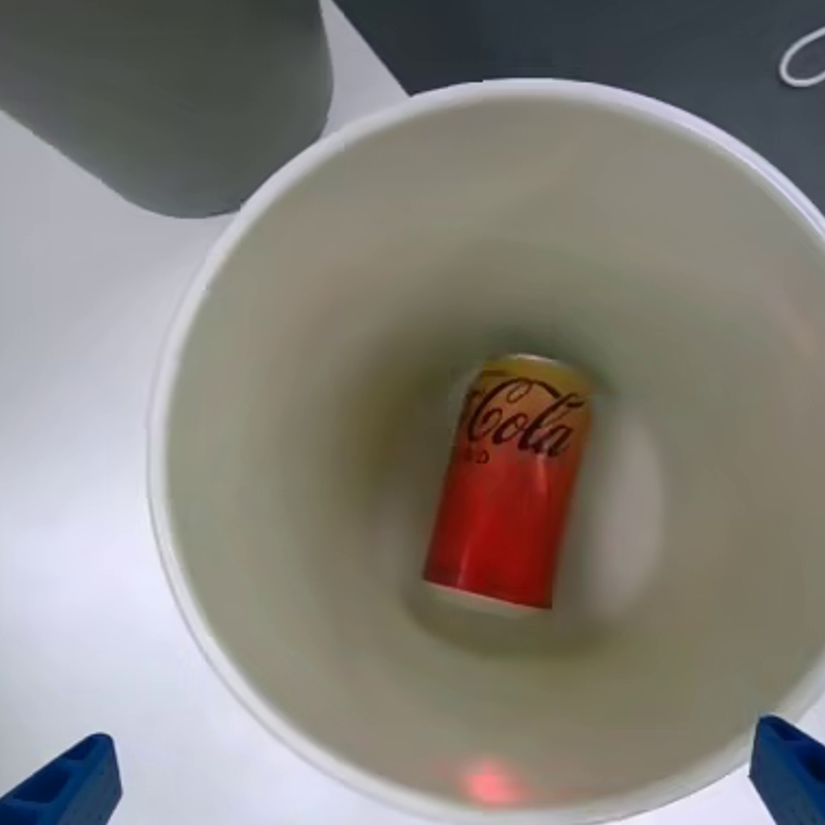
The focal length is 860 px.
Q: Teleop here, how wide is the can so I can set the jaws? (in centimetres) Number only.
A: 6.0
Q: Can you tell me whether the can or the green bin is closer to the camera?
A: green bin
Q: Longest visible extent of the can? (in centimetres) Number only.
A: 11.8
